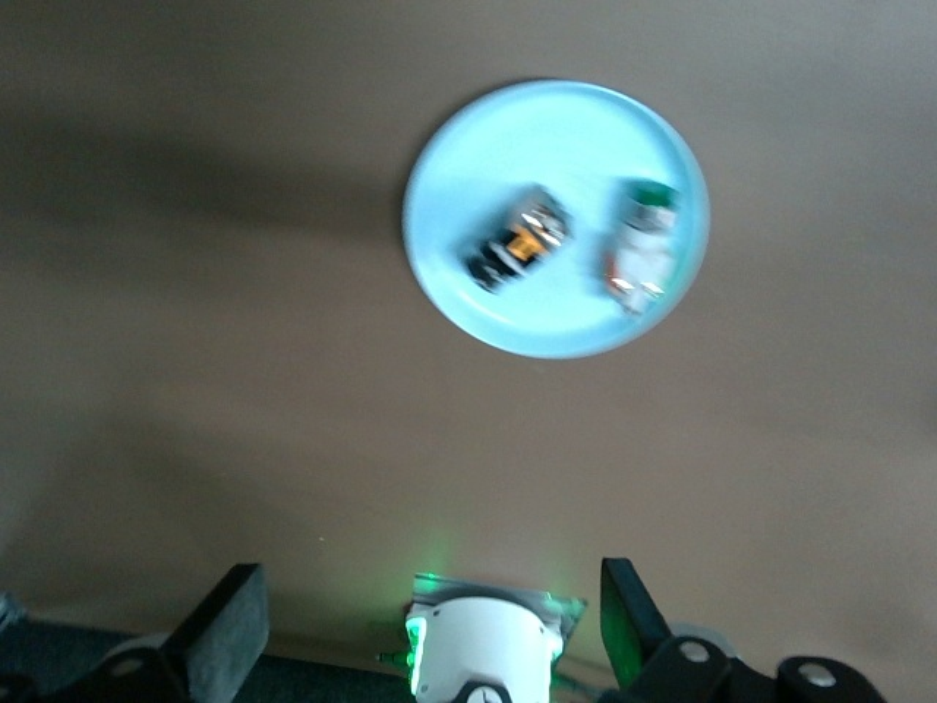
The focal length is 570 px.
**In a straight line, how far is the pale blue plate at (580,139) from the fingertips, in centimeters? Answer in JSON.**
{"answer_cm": 26.8}

